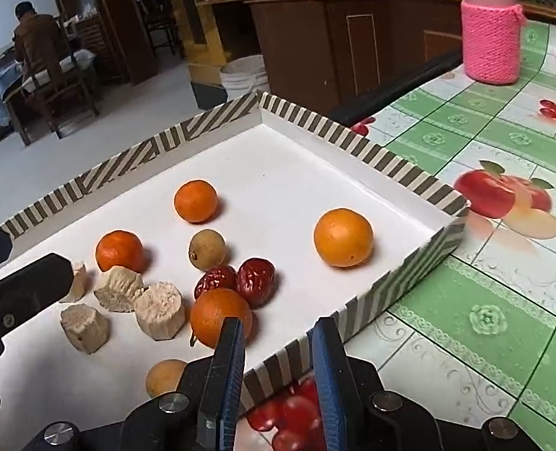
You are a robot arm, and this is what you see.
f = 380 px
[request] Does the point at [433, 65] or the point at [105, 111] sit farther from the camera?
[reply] point at [105, 111]
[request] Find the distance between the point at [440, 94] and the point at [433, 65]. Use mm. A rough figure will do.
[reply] 82
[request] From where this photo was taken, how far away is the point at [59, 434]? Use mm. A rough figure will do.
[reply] 62
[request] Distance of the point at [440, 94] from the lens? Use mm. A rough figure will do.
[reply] 391
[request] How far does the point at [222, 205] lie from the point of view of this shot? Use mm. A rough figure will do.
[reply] 281
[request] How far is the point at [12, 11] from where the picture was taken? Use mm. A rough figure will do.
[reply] 3264
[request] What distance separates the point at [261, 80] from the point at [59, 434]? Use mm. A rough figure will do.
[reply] 1886
